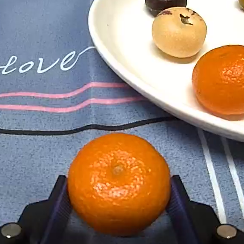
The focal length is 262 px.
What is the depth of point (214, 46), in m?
0.199
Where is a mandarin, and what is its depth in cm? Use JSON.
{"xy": [119, 183], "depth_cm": 9.7}
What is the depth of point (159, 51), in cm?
19.3
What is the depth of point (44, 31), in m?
0.230
